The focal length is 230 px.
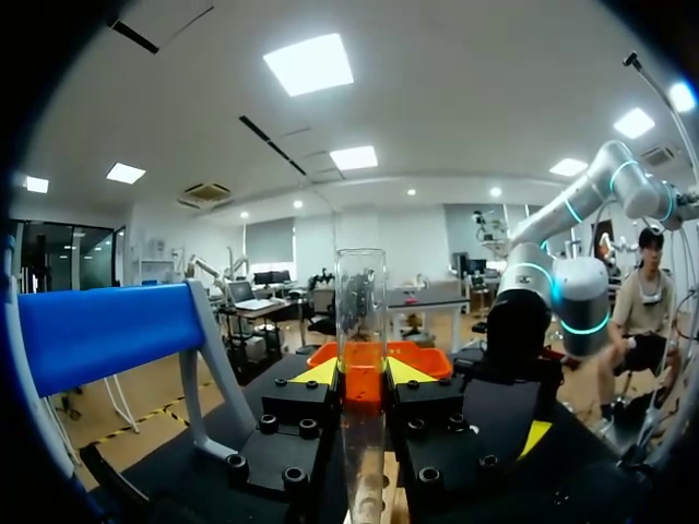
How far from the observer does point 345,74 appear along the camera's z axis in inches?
53.24

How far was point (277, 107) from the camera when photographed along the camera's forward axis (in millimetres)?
1701

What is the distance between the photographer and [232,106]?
58.79 inches

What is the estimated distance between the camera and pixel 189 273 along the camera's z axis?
2194 mm

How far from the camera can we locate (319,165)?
10.324 feet

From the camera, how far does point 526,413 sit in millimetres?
284

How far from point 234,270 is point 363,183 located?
8.323 ft

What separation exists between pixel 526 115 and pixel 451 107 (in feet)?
3.058

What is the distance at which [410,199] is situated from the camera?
15.567 ft

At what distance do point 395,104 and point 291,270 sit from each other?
4.469m

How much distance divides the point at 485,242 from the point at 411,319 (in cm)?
215.9

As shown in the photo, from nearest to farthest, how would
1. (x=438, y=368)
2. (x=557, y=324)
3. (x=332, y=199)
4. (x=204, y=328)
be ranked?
(x=204, y=328), (x=438, y=368), (x=557, y=324), (x=332, y=199)

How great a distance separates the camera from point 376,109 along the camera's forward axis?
192.1 centimetres

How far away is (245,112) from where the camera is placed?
165.3cm

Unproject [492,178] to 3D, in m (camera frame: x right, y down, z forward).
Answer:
(2.316, -1.688, 3.397)

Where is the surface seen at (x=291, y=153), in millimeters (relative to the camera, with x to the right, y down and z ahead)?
(-927, -1591, 2677)

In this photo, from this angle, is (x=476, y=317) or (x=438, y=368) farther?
(x=476, y=317)

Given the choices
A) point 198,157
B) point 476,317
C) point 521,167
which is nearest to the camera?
point 198,157

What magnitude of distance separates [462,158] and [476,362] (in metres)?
3.598

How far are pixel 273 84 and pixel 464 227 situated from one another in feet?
16.000

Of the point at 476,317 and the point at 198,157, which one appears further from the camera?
the point at 476,317

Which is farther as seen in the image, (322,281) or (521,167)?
(322,281)

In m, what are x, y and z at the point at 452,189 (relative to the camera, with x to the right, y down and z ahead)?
(1.792, -1.652, 4.095)
